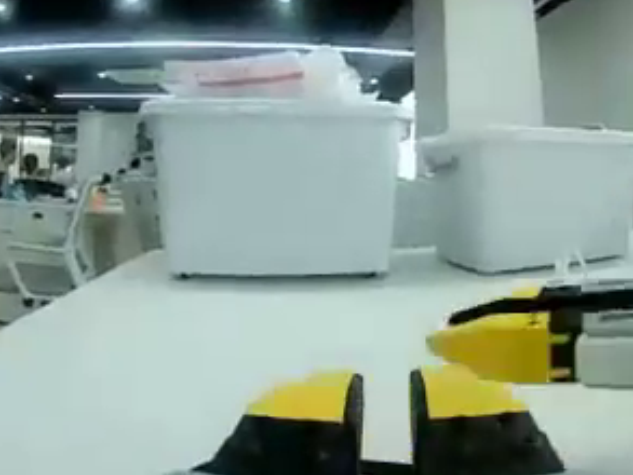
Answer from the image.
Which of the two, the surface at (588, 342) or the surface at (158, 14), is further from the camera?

the surface at (158, 14)

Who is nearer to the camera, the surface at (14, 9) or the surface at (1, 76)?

the surface at (14, 9)

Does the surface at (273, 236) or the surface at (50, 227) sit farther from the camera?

the surface at (50, 227)

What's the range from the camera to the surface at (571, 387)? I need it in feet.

0.9ft

